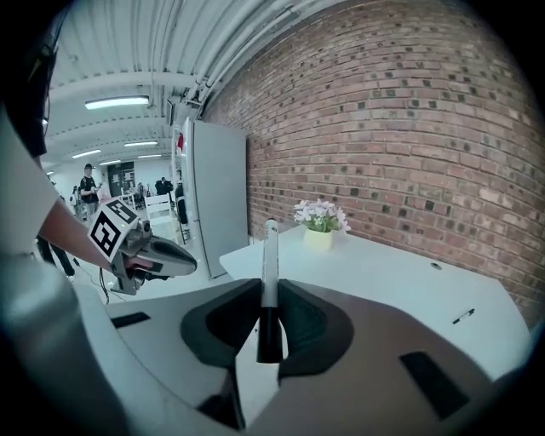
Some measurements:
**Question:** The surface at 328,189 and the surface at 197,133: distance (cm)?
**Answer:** approx. 107.9 centimetres

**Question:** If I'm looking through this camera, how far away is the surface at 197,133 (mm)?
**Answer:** approx. 858 millimetres

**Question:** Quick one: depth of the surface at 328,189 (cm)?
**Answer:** approx. 74.0 centimetres

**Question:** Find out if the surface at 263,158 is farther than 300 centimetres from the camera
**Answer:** no

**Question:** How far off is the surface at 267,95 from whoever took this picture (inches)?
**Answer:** approx. 36.5 inches

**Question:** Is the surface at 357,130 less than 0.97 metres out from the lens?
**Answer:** yes

